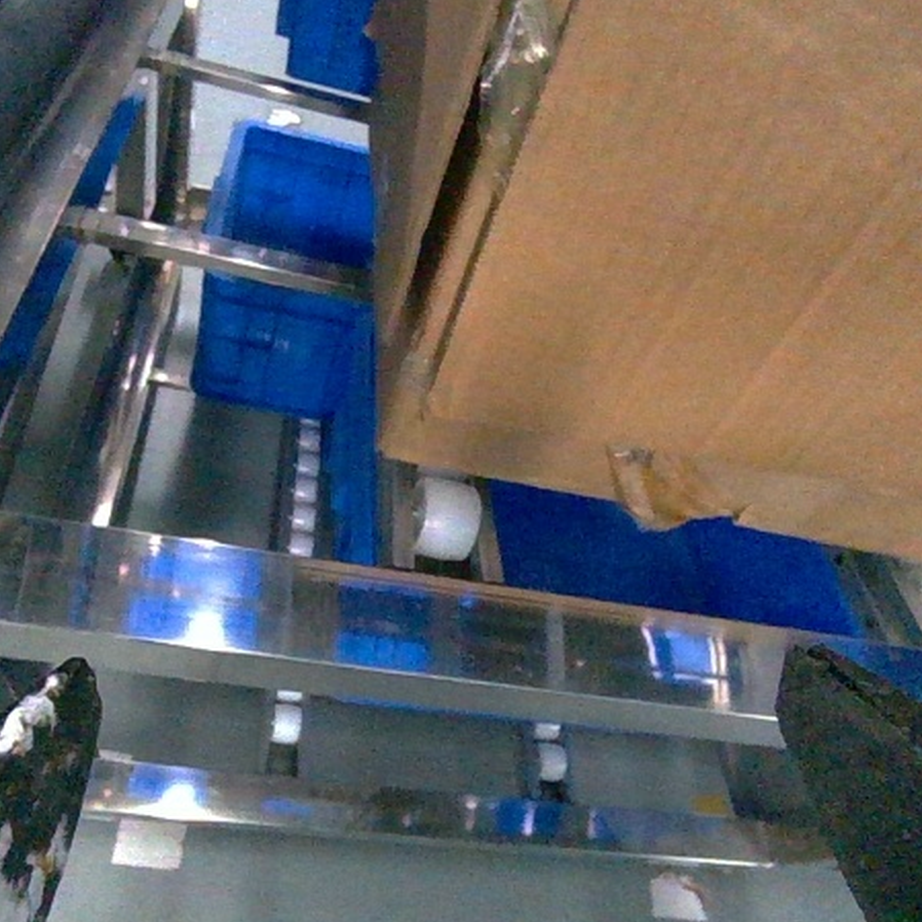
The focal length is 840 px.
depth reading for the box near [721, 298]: 24 cm.
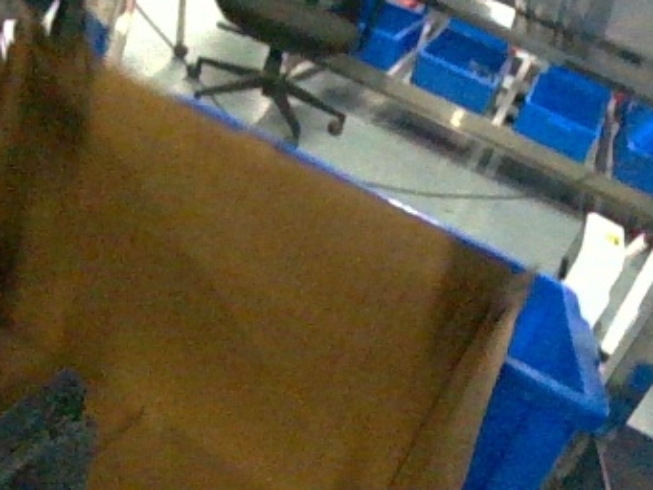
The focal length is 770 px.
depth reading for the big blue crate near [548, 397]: 43 cm.
